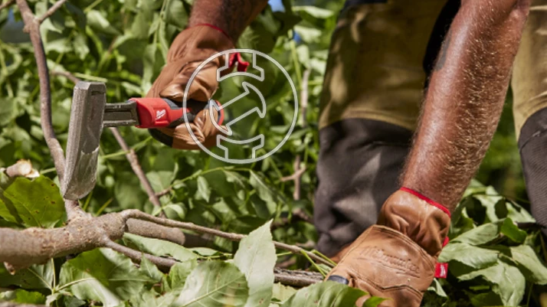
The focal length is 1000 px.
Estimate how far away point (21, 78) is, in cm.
196.4
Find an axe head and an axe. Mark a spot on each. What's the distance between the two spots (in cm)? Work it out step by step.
Axe head: pixel (84, 139), depth ≈ 116.3 cm
Axe: pixel (112, 116), depth ≈ 121.5 cm
Gap in the image plane ≈ 3.6 cm
Depth gap = 121.5 - 116.3 = 5.2 cm
Total distance = √(gap in the image plane² + depth gap²) = √(3.6² + 5.2²) = 6.3 cm
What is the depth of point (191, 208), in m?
1.521
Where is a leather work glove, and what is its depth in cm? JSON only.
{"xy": [200, 86], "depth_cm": 132.5}
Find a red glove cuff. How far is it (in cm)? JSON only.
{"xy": [234, 55], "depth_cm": 140.0}
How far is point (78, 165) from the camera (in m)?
1.164
